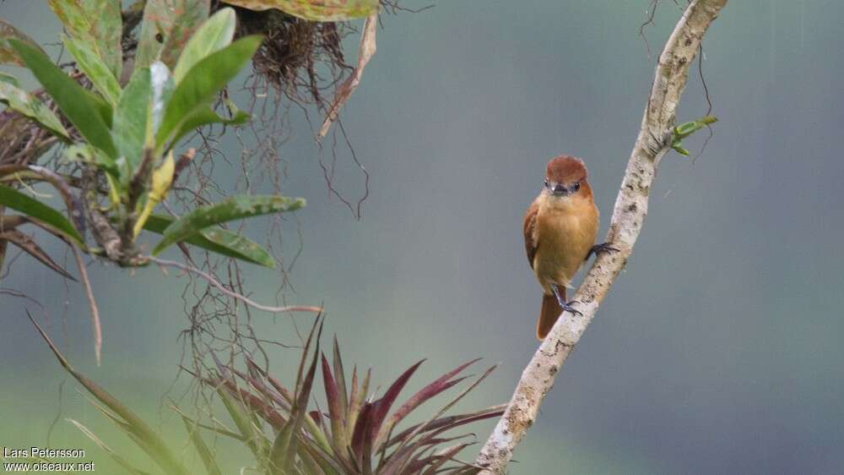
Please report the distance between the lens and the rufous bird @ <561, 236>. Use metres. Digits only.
1.437
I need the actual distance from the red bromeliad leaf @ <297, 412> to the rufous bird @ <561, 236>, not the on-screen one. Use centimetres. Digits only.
39.9
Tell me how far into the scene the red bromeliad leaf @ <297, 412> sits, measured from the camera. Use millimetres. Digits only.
1150
